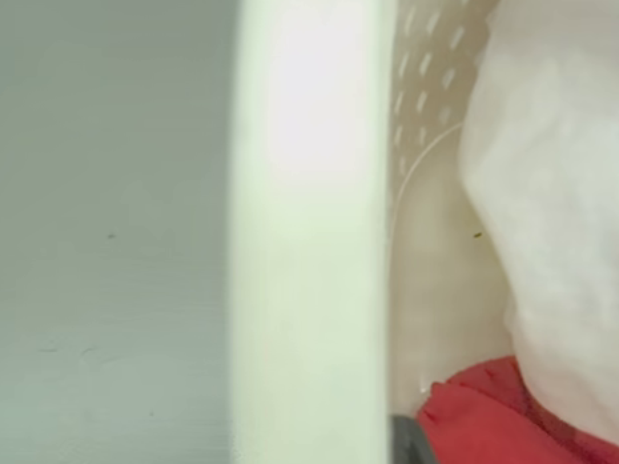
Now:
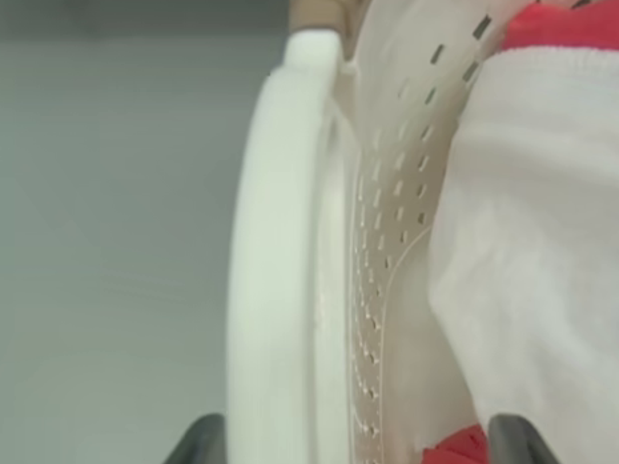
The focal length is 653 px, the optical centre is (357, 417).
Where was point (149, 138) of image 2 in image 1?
out of view
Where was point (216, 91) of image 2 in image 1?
out of view
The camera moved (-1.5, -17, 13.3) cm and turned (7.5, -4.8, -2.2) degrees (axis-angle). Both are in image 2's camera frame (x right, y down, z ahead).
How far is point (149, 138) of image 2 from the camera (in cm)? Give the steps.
In image 1: out of view, so can't triangulate
Depth by eye ≈ 26.7 cm
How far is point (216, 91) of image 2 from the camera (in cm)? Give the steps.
In image 1: out of view, so can't triangulate
Depth by eye ≈ 27.0 cm
